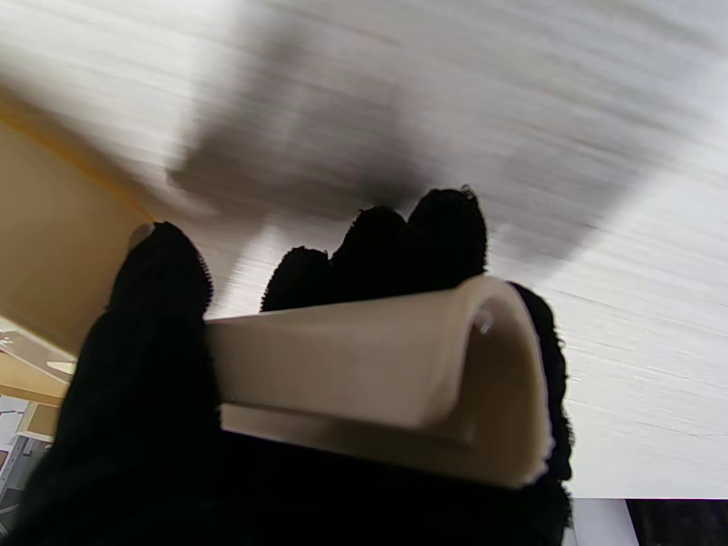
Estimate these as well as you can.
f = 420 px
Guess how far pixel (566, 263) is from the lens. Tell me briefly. Roughly 4.9 inches.
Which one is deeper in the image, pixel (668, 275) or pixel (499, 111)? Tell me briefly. pixel (668, 275)
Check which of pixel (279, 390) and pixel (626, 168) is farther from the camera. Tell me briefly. That would be pixel (626, 168).
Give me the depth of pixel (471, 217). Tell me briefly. Looks like 3.4 inches.
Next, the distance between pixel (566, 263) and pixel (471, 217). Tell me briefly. Roughly 2.1 inches in a straight line.
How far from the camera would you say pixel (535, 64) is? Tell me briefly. It's roughly 3.0 inches from the lens.
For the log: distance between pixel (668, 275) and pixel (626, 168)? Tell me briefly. I get 1.9 inches.
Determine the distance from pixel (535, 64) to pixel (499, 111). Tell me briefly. Approximately 0.4 inches.
